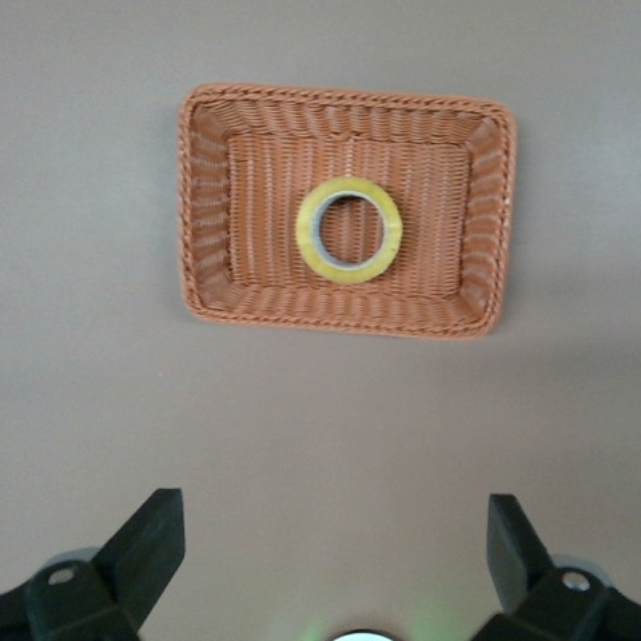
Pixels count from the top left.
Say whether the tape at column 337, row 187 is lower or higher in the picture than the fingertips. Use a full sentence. The tape at column 337, row 187 is higher in the picture.
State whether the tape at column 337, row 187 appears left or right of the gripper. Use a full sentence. To bring the tool in line with the tape at column 337, row 187, nudge it left.
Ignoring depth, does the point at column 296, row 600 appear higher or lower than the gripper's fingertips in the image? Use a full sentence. In the image, the point at column 296, row 600 appears lower than the gripper's fingertips.
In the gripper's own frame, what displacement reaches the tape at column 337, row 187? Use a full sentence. The hand-frame displacement from the fingertips to the tape at column 337, row 187 is 26 mm left, 177 mm up and 413 mm forward.
